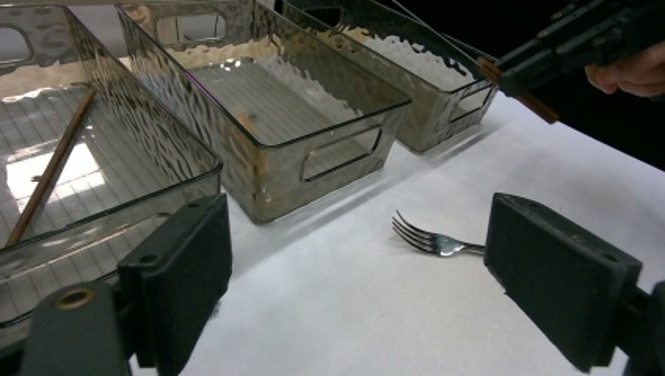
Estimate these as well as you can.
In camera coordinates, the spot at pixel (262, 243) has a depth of 248 millimetres.
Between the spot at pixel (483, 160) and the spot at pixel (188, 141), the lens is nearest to the spot at pixel (188, 141).
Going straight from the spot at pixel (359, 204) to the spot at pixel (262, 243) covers 93 millimetres.
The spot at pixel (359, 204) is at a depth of 297 millimetres.
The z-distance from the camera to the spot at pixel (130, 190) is 256 millimetres.
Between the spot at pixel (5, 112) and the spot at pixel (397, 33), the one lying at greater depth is the spot at pixel (397, 33).
